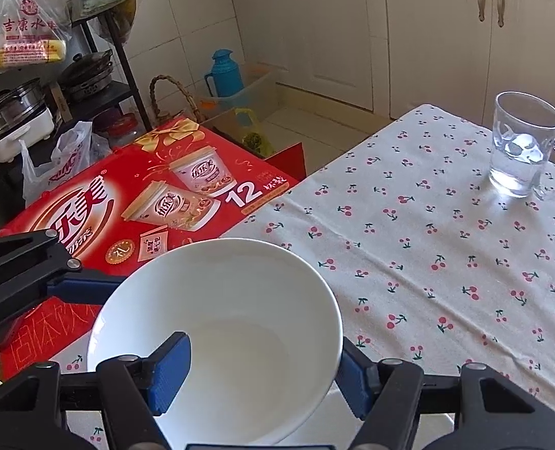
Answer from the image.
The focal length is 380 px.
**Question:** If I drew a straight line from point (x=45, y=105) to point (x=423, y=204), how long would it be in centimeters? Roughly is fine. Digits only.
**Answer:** 118

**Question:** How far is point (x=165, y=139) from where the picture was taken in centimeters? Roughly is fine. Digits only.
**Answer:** 61

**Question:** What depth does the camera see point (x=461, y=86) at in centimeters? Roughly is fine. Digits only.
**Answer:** 108

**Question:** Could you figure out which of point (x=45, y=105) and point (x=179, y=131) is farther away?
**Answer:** point (x=45, y=105)

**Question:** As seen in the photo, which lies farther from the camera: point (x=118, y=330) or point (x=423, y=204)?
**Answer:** point (x=423, y=204)

